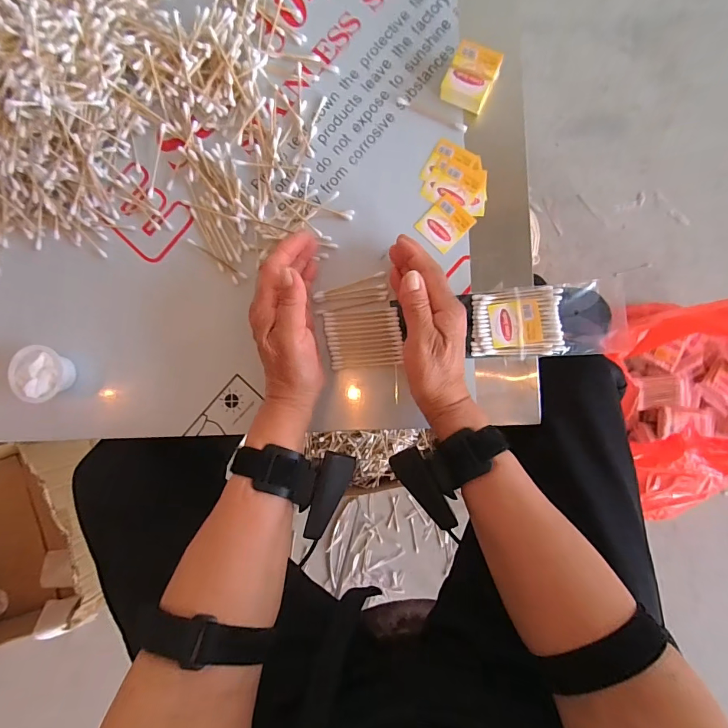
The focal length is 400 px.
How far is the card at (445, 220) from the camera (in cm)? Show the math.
Opposite edges: (461, 205), (427, 241)
Actual size ≈ 4.7 cm
Size in the image = √((461 − 427)² + (241 − 205)²) = 50 px
Distance = focal length × actual size / size in the image = 400 × 4.7 / 50 = 37.6 cm
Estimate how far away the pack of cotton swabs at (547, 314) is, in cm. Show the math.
Opposite edges: (471, 323), (624, 315)
Actual size ≈ 13.9 cm
Size in the image = √((624 − 471)² + (323 − 315)²) = 153 px
Distance = focal length × actual size / size in the image = 400 × 13.9 / 153 = 36.3 cm
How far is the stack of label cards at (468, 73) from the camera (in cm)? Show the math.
Opposite edges: (485, 46), (457, 107)
Actual size ≈ 6.1 cm
Size in the image = √((485 − 457)² + (107 − 46)²) = 67 px
Distance = focal length × actual size / size in the image = 400 × 6.1 / 67 = 36.4 cm
